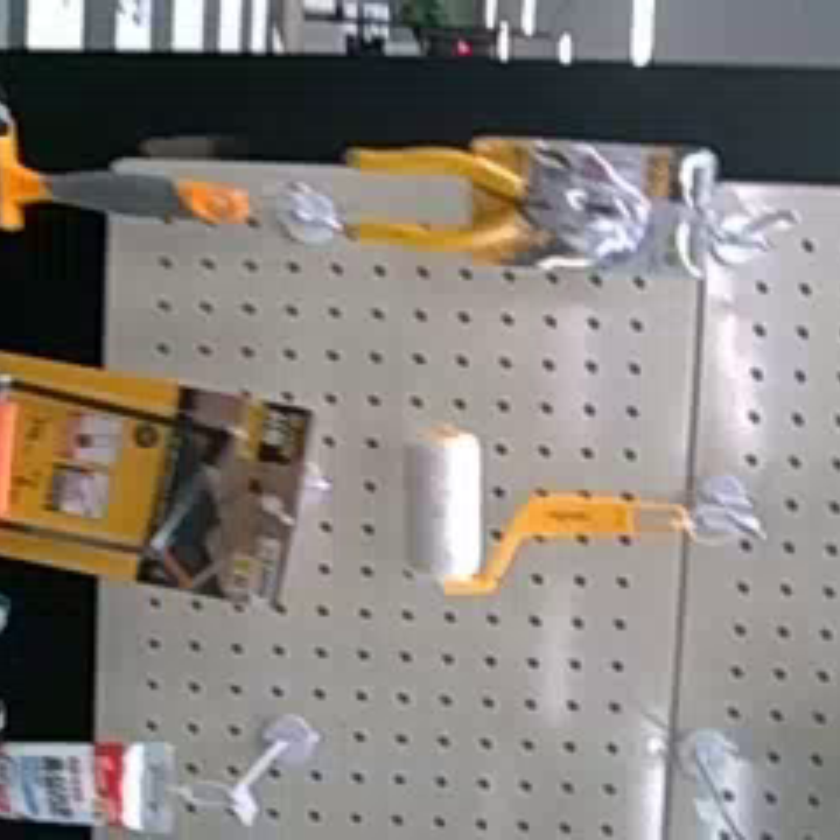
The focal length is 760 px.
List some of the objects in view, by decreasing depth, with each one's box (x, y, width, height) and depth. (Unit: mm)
metal pegboard hook: [175, 714, 147, 112]; 520 mm
metal pegboard hook: [676, 728, 70, 112]; 515 mm
metal pegboard hook: [690, 476, 76, 70]; 506 mm
metal pegboard hook: [710, 210, 88, 56]; 499 mm
metal pegboard hook: [273, 182, 73, 63]; 495 mm
yellow handled pliers: [346, 140, 196, 122]; 413 mm
paint roller: [406, 427, 287, 168]; 405 mm

